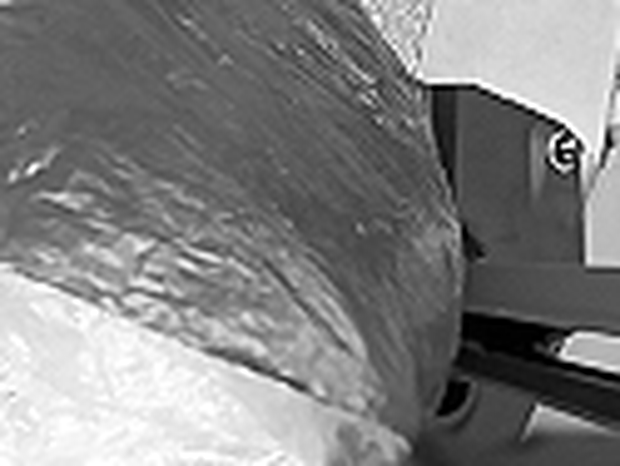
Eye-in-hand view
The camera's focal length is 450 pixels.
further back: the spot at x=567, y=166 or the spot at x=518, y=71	spot at x=518, y=71
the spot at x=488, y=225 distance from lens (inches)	22.8
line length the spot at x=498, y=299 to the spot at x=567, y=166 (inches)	19.6
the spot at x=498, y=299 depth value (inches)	9.4
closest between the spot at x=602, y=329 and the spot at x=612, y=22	spot at x=602, y=329
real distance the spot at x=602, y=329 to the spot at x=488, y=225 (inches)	14.9
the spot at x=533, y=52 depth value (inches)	41.6
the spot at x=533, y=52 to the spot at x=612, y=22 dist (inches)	11.9
